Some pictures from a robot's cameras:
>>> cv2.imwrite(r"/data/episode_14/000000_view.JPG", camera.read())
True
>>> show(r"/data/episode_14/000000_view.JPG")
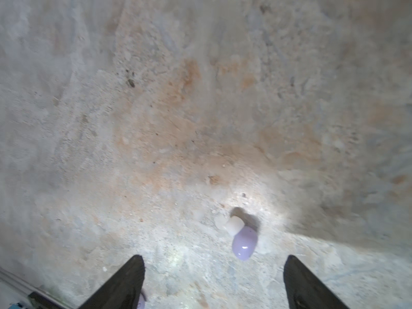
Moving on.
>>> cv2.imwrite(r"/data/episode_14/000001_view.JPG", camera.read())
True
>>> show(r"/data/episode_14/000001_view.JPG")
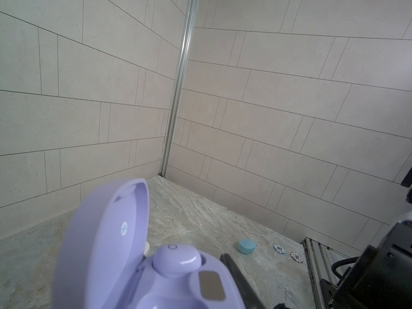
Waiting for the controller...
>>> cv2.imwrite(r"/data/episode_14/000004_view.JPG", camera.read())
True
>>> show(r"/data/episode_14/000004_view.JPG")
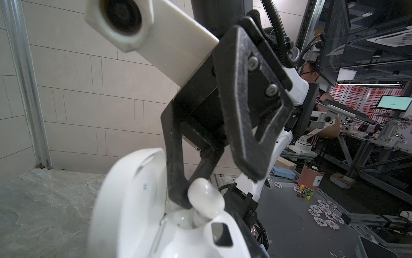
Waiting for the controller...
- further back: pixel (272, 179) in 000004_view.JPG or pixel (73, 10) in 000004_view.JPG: pixel (272, 179) in 000004_view.JPG
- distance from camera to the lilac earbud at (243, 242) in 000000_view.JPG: 116 millimetres
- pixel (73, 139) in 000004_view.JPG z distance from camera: 632 millimetres
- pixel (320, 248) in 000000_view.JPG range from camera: 100 millimetres
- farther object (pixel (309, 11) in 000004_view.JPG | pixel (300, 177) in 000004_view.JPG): pixel (300, 177) in 000004_view.JPG
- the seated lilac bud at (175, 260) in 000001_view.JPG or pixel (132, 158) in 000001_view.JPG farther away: pixel (132, 158) in 000001_view.JPG
